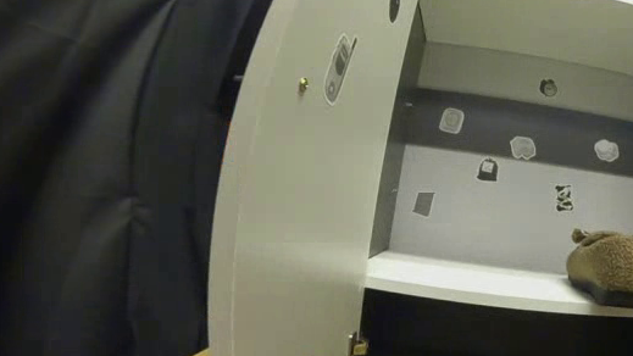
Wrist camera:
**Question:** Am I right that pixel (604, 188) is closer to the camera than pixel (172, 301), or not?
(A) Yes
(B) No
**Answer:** A

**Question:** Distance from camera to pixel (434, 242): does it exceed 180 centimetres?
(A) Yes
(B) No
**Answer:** B

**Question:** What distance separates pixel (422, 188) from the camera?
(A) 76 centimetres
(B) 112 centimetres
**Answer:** A

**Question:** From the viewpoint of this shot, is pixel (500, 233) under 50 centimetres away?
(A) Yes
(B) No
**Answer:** B

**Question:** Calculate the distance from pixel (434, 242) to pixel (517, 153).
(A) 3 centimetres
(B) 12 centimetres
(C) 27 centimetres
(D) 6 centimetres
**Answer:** C

